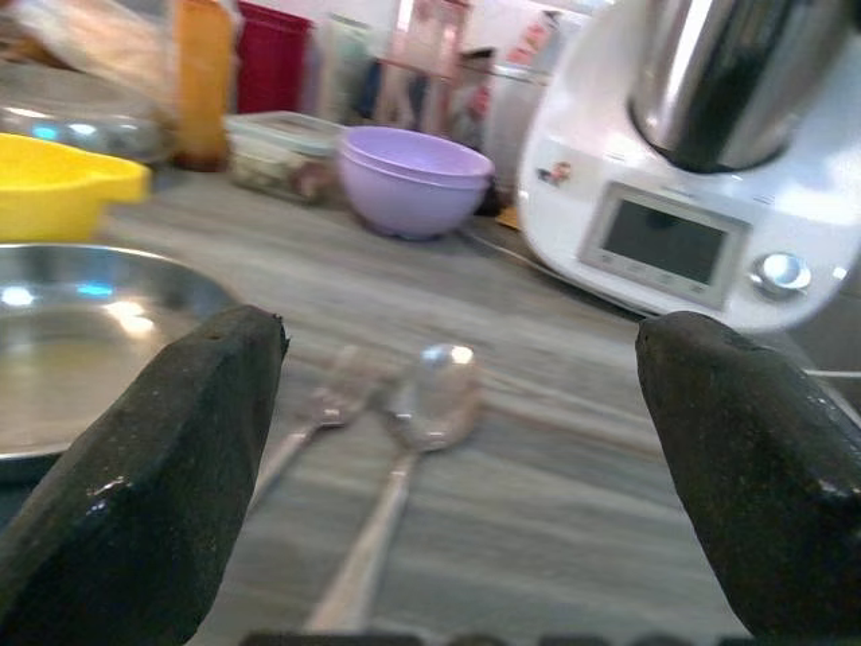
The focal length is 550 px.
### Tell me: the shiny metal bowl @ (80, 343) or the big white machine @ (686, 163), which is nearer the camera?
the shiny metal bowl

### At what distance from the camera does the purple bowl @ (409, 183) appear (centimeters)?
approximately 45.5 centimeters

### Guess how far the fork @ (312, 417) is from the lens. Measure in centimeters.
approximately 24.0 centimeters

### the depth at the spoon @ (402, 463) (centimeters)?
approximately 22.9 centimeters

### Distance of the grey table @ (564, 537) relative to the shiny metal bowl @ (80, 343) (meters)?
approximately 0.220 meters

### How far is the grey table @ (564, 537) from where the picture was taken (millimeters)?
approximately 215 millimeters

